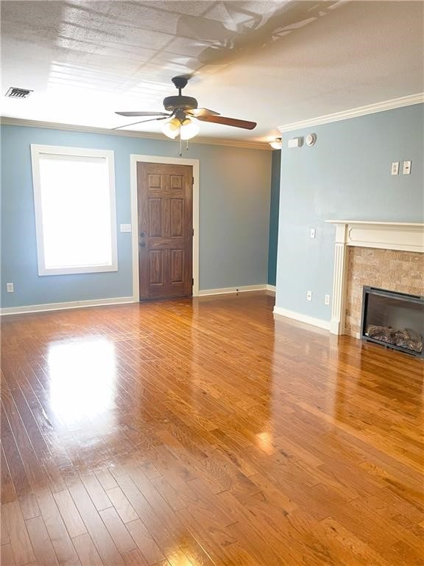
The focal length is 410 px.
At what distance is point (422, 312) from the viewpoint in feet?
13.3

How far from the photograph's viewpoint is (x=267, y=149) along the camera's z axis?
723cm

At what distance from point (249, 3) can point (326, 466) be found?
2528 millimetres

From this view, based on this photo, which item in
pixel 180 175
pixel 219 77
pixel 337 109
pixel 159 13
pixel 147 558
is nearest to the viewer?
pixel 147 558

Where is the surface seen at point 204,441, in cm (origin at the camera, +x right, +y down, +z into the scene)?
(-5, 99, 259)

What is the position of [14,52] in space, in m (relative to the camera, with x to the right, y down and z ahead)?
(-1.38, -1.61, 2.89)

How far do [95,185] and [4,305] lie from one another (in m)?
2.09

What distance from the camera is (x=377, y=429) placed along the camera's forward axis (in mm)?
2734

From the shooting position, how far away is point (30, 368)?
372 cm

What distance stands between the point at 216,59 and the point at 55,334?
336cm

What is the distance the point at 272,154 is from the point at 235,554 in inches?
259

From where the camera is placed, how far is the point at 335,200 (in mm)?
4855

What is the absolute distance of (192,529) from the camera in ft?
6.11

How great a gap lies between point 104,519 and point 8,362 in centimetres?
245

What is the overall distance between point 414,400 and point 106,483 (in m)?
2.31

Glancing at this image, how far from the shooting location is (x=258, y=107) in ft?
14.4

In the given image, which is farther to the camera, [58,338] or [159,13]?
[58,338]

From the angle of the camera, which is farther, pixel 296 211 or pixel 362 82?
pixel 296 211

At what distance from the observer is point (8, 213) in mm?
5402

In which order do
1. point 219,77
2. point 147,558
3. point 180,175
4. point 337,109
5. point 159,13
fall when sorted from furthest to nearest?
point 180,175
point 337,109
point 219,77
point 159,13
point 147,558

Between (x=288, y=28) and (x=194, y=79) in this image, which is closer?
(x=288, y=28)

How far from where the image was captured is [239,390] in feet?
10.9

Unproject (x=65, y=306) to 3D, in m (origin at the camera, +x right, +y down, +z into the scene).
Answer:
(-2.10, 0.34, 5.96)
